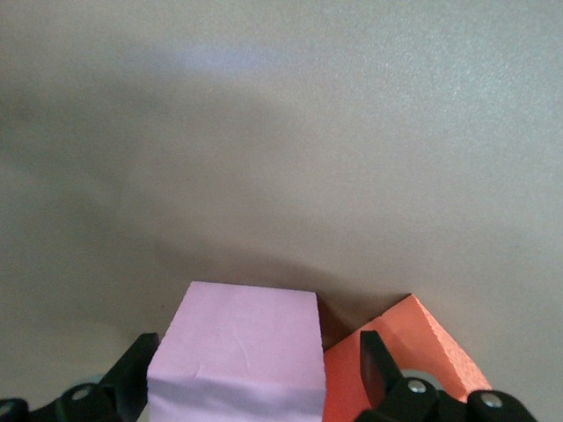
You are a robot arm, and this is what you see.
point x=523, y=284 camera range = 162 millimeters
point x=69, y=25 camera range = 133 millimeters
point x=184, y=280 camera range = 167 millimeters
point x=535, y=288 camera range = 162 millimeters
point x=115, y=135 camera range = 147 millimeters
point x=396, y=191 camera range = 151 millimeters
